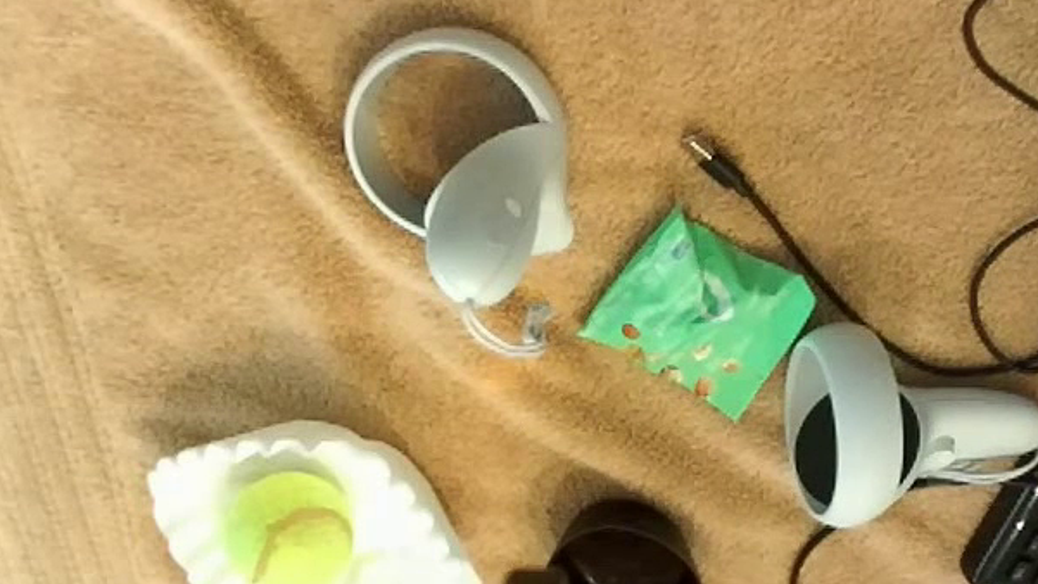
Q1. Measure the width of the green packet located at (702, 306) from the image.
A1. 8.5 centimetres.

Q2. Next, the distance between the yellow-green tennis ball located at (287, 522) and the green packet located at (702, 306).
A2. 22.9 centimetres.

